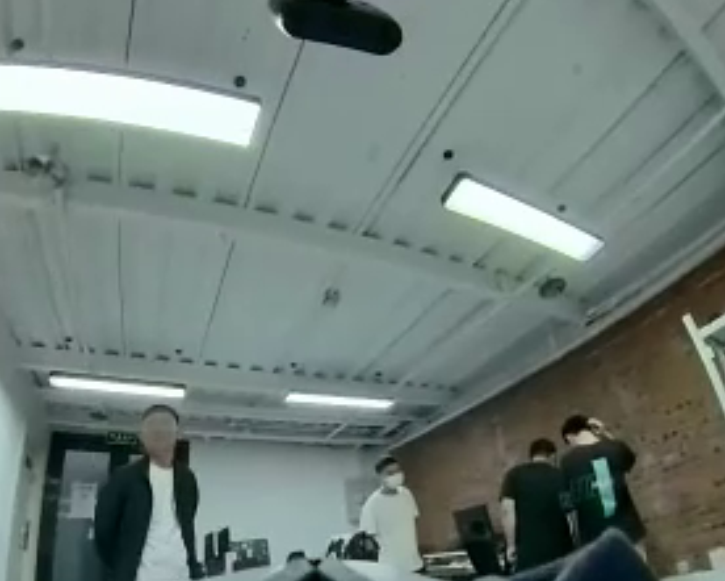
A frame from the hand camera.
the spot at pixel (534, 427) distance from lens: 12 feet
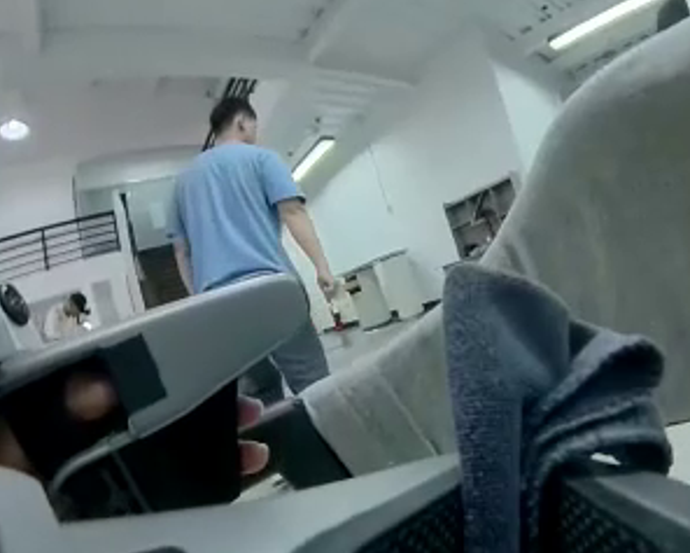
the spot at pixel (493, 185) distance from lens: 9 feet
